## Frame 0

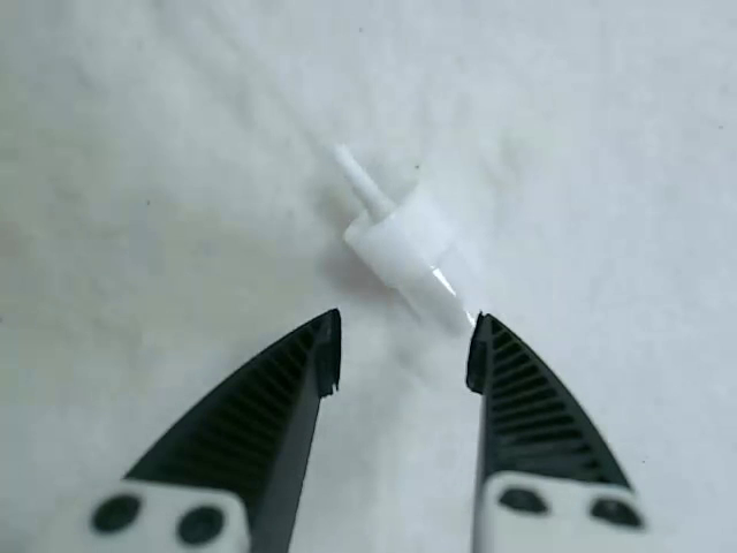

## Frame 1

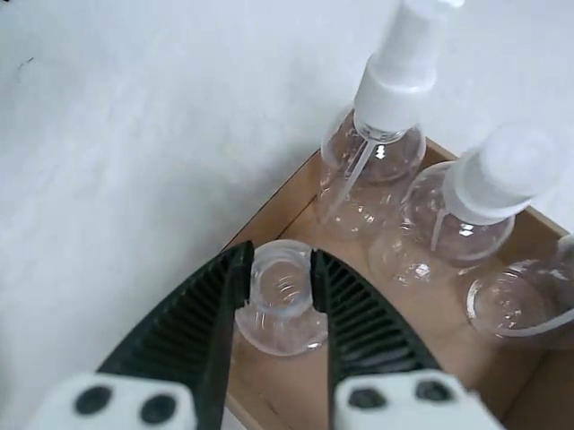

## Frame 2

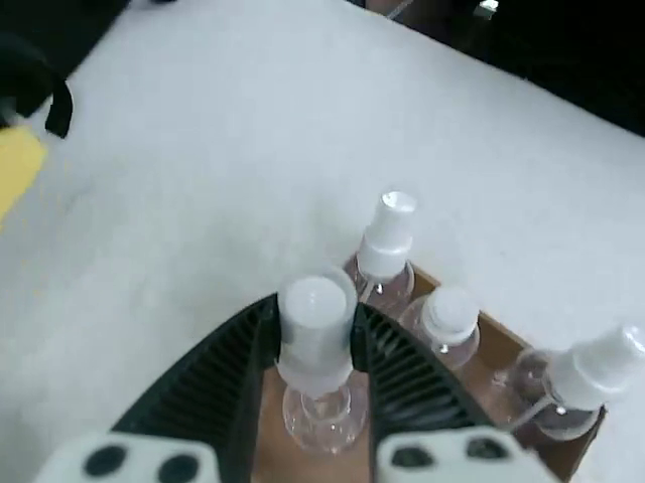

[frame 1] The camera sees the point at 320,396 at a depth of 20.9 cm.
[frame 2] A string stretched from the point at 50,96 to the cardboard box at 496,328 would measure 43.2 cm.
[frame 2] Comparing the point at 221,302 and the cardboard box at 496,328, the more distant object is the point at 221,302.
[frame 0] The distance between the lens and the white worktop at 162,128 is 13.1 cm.
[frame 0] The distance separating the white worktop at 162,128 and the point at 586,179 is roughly 11.5 cm.
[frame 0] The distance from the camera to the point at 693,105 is 14.9 cm.
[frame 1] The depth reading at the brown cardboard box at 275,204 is 20.7 cm.
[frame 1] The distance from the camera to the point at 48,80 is 29.5 cm.
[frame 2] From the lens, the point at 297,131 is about 40.3 cm away.
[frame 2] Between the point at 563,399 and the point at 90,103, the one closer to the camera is the point at 563,399.
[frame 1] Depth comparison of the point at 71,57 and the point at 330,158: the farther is the point at 71,57.
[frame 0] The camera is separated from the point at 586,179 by 14.8 cm.
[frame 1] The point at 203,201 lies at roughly 25.4 cm from the camera.
